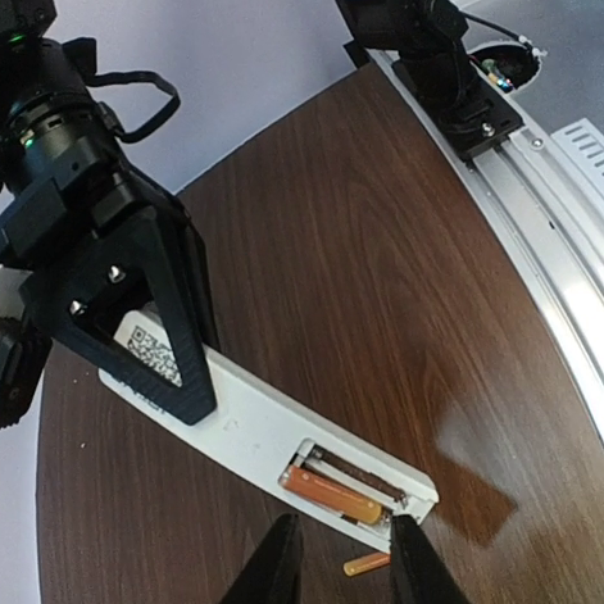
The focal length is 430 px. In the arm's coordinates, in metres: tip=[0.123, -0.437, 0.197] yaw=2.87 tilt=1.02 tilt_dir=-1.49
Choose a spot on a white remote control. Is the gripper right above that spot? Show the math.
White remote control: at (241, 426)
Spot straight below the gripper: (493, 520)
Error right in the picture ≈ -0.060 m
Error up in the picture ≈ 0.038 m
Picture right, in the arm's axes = (cos(yaw), sin(yaw)) = (cos(2.87), sin(2.87)) = (-0.963, 0.268)
Picture up, in the arm's axes = (-sin(yaw), cos(yaw)) = (-0.268, -0.963)
Move = error right × picture right + error up × picture up = -0.060 × (-0.963, 0.268) + 0.038 × (-0.268, -0.963) = (0.048, -0.053) m
New position = tip + move = (0.123, -0.437) + (0.048, -0.053) = (0.171, -0.490) m
Length of the move = √(0.048² + (-0.053)²) = 0.072 m
Lined up (within 0.02 m)? 0.072 ≥ 0.02, so no
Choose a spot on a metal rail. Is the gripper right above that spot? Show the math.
Metal rail: at (586, 284)
Spot straight below the gripper: (493, 520)
Error right in the picture ≈ 0.087 m
Error up in the picture ≈ 0.144 m
Picture right, in the arm's axes = (cos(yaw), sin(yaw)) = (cos(2.87), sin(2.87)) = (-0.963, 0.268)
Picture up, in the arm's axes = (-sin(yaw), cos(yaw)) = (-0.268, -0.963)
Move = error right × picture right + error up × picture up = 0.087 × (-0.963, 0.268) + 0.144 × (-0.268, -0.963) = (-0.122, -0.115) m
New position = tip + move = (0.123, -0.437) + (-0.122, -0.115) = (0.001, -0.552) m
Length of the move = √((-0.122)² + (-0.115)²) = 0.168 m
Lined up (within 0.02 m)? 0.168 ≥ 0.02, so no
